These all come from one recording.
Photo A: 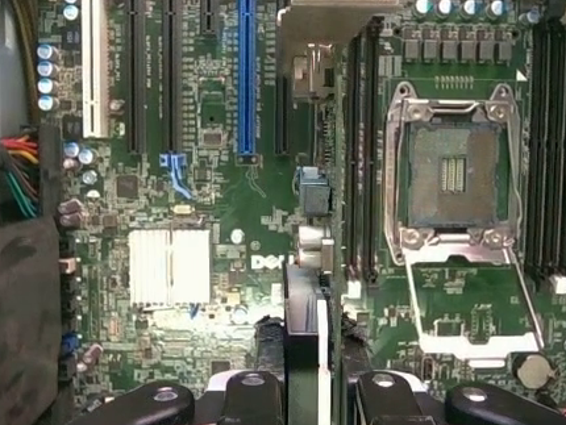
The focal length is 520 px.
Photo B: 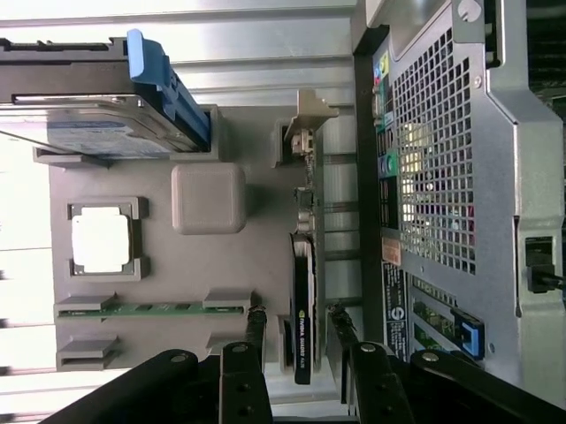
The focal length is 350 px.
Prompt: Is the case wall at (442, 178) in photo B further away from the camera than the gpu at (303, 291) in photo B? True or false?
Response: False

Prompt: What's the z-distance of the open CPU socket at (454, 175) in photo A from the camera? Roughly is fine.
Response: 0.29 metres

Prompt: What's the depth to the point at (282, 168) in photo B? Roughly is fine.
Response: 0.28 metres

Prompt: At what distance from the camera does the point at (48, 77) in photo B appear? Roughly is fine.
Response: 0.13 metres

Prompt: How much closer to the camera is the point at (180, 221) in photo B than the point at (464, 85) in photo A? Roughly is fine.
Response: 0.15 metres

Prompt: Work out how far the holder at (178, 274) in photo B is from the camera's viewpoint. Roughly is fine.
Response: 0.28 metres

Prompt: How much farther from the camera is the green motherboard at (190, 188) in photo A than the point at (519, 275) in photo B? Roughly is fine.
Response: 0.17 metres

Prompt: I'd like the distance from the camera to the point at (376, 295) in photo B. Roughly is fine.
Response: 0.27 metres

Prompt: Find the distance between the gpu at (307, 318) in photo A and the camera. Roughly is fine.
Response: 0.14 metres

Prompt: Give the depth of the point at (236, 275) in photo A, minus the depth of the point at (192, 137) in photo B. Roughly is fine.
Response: 0.09 metres

